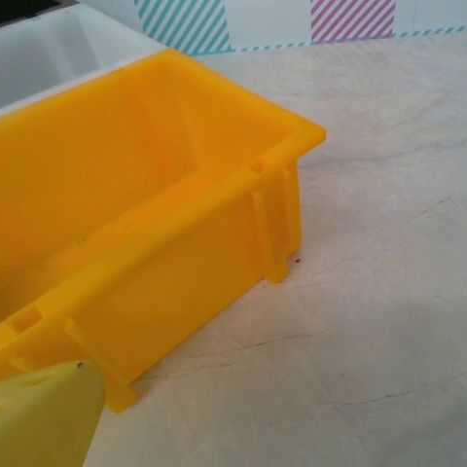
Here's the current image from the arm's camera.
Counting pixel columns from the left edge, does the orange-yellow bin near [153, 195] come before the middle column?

yes

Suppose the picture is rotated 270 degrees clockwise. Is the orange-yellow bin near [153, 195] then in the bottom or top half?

bottom

